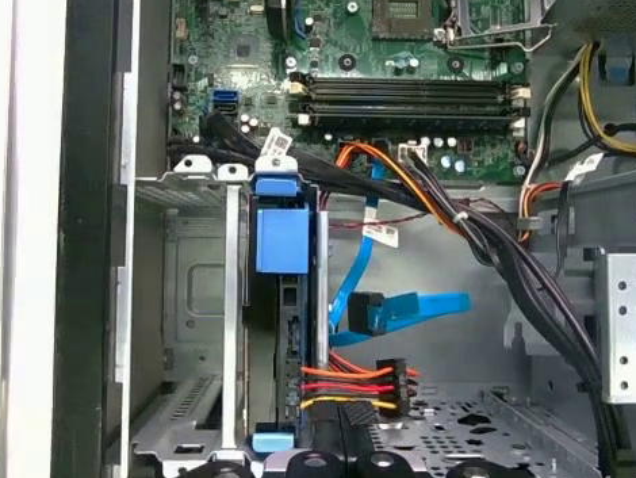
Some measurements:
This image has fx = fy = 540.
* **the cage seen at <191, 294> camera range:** 36.9 centimeters
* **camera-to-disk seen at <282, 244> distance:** 22.0 centimeters
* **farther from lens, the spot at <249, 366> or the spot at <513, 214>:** The spot at <513, 214>
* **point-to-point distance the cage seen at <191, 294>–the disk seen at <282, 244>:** 17.0 centimeters
